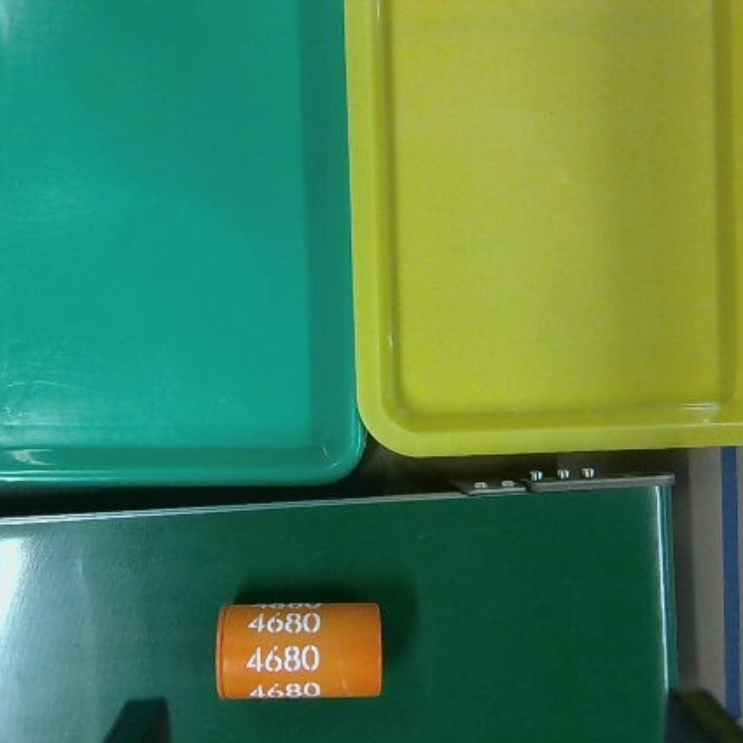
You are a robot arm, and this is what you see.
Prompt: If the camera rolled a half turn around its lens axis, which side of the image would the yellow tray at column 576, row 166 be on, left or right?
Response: Left.

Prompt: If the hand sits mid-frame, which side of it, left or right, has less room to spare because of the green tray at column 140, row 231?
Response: Left.

